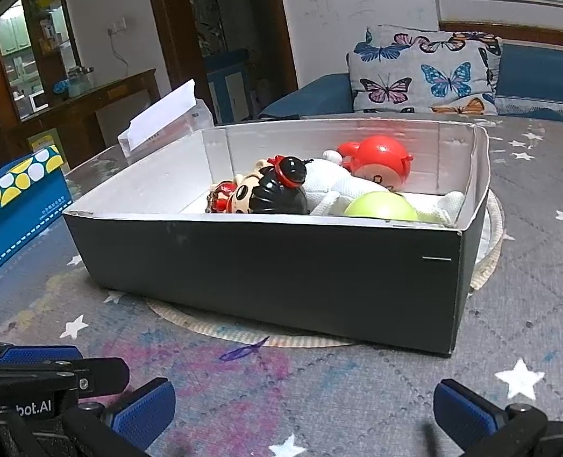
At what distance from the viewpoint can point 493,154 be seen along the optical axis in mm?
407

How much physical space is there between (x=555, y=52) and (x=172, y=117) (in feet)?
5.833

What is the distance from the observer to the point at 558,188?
1.039 feet

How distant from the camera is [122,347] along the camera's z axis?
0.240 meters

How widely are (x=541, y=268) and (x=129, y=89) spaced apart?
2.601 m

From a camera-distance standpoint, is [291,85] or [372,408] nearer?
[372,408]

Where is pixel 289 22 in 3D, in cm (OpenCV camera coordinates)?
(3.0, -114.5, 200.1)

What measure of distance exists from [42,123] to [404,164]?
8.318 ft

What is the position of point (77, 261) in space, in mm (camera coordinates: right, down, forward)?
(-206, 27, 366)

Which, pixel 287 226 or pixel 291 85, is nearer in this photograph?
pixel 287 226

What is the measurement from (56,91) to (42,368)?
3.551m

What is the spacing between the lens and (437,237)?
0.156 m

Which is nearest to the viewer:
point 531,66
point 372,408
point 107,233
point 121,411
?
point 121,411

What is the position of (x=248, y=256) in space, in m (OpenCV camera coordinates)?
(-0.017, 0.014, 0.206)

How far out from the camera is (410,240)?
0.162 metres

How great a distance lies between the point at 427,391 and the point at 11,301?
379mm

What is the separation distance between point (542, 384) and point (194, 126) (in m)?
0.513

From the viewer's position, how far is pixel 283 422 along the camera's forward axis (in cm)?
17.1

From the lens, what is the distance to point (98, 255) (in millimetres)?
280

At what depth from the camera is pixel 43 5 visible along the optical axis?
8.392ft

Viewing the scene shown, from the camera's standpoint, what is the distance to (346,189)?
0.283m

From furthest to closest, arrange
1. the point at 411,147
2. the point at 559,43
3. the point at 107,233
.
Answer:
the point at 559,43
the point at 411,147
the point at 107,233

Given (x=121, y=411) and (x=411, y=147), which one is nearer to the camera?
(x=121, y=411)
